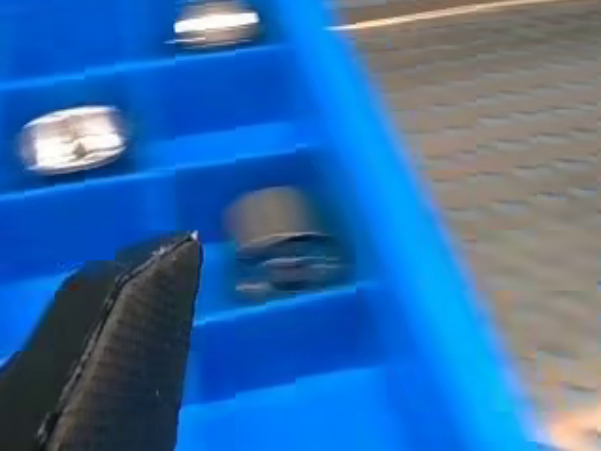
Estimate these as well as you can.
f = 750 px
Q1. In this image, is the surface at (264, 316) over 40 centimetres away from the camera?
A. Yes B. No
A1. B. No

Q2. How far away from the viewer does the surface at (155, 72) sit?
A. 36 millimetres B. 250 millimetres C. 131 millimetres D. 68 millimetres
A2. B. 250 millimetres

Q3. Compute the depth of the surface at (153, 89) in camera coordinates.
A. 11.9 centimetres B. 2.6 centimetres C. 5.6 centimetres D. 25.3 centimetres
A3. D. 25.3 centimetres

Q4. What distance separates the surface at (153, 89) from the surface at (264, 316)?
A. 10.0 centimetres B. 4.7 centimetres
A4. A. 10.0 centimetres

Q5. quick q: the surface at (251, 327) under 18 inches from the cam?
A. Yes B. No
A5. A. Yes

